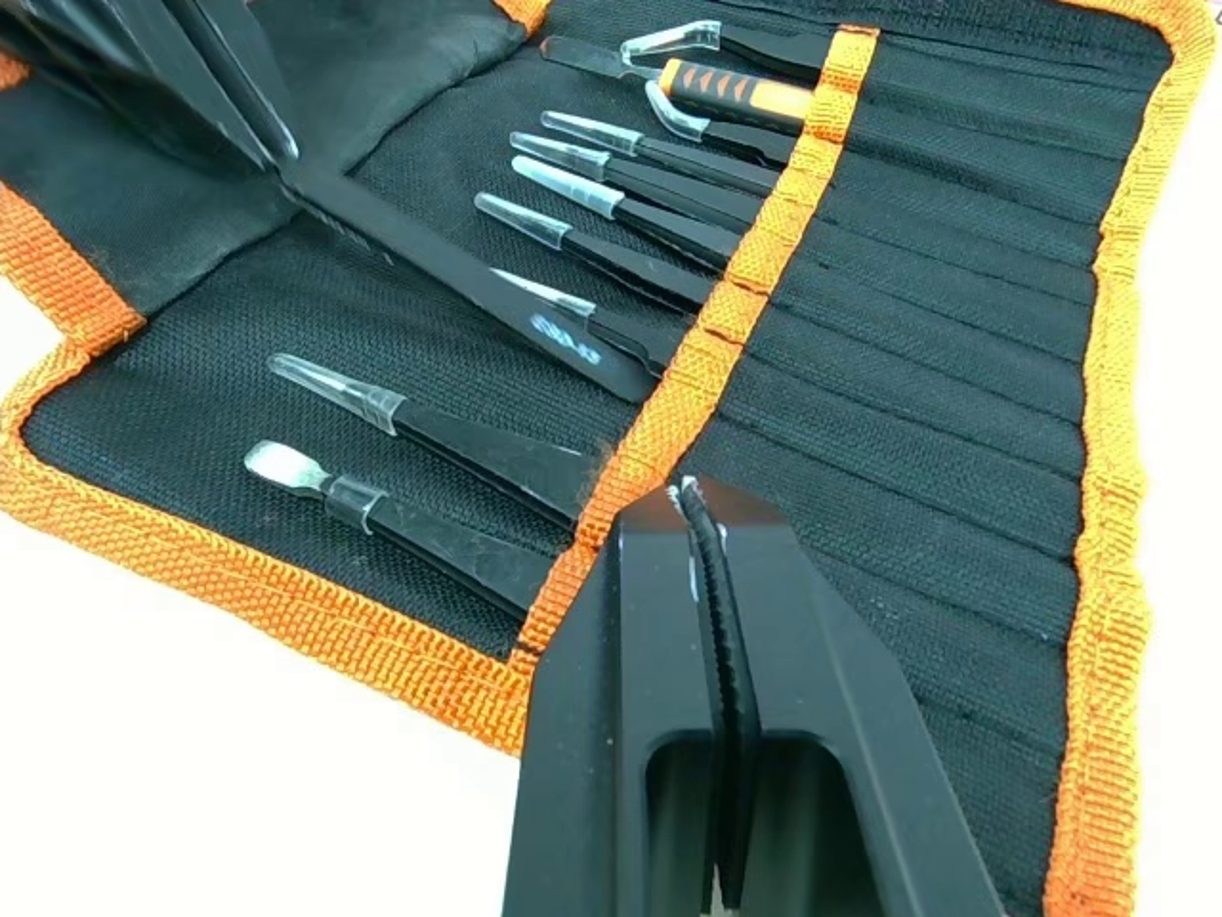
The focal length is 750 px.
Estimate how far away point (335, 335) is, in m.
0.129
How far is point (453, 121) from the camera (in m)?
0.162
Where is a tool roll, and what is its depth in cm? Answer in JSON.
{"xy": [902, 367], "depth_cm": 12.7}
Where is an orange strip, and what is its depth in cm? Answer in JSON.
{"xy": [684, 400], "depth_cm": 12.4}
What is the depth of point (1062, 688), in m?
0.096
